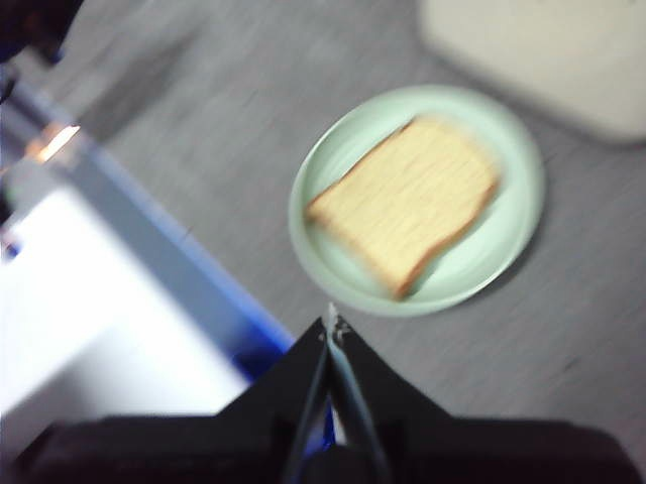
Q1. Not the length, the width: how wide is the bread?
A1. 5.6 inches

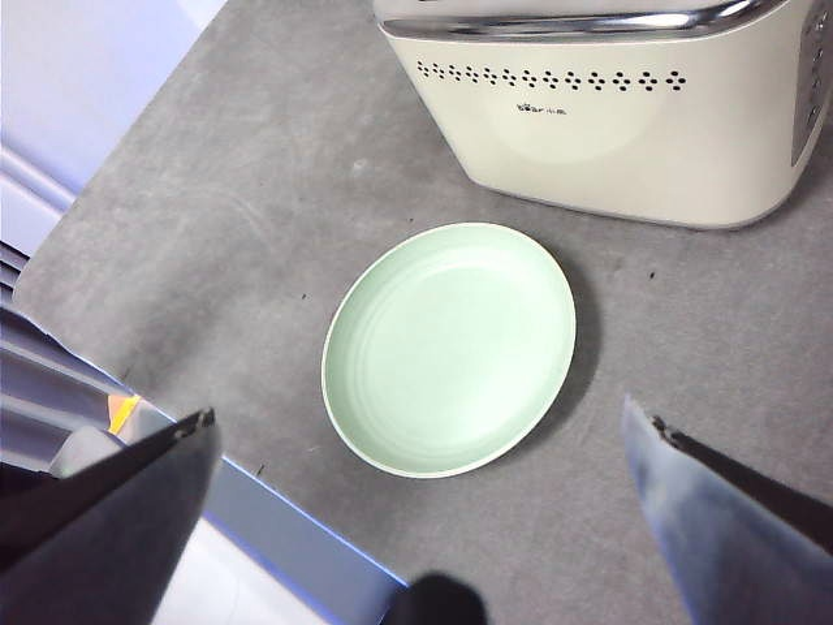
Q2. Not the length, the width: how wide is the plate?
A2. 7.8 inches

